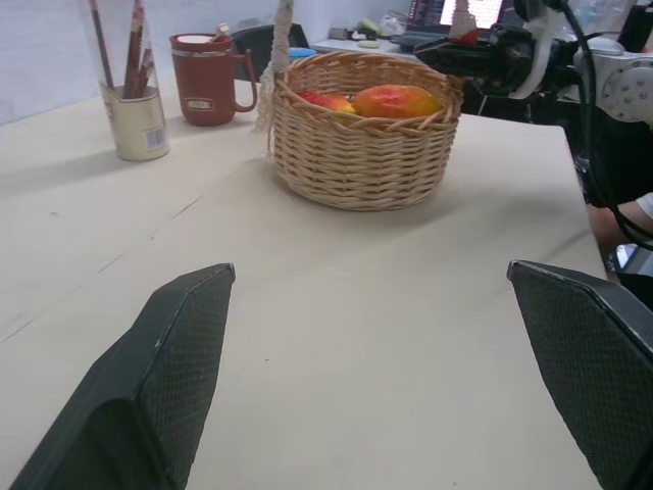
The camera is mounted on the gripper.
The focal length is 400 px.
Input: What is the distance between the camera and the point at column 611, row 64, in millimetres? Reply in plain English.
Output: The point at column 611, row 64 has a depth from the camera of 349mm.
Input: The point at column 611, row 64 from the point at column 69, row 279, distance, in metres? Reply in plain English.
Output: The distance of the point at column 611, row 64 from the point at column 69, row 279 is about 0.488m.
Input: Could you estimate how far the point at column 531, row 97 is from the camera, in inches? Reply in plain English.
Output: In camera coordinates, the point at column 531, row 97 has a depth of 14.6in.
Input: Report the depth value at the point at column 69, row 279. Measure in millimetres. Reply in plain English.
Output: The point at column 69, row 279 lies at roughly 309mm from the camera.
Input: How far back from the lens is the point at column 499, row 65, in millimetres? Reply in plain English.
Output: Measured from the camera, the point at column 499, row 65 is 355mm away.
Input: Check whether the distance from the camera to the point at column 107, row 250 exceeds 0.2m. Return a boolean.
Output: True
